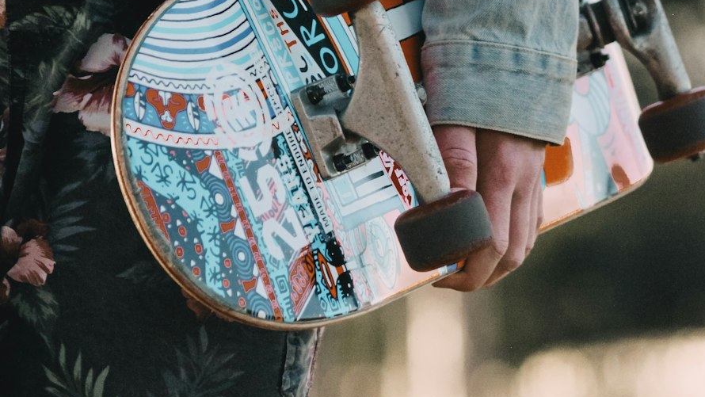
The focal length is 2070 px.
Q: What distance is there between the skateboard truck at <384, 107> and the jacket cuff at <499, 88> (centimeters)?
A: about 8.9 cm
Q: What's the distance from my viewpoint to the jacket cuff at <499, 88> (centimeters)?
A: about 135.0 cm
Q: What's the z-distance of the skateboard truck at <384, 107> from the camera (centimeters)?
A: about 130.4 cm
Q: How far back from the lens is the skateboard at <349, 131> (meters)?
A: about 1.331 m
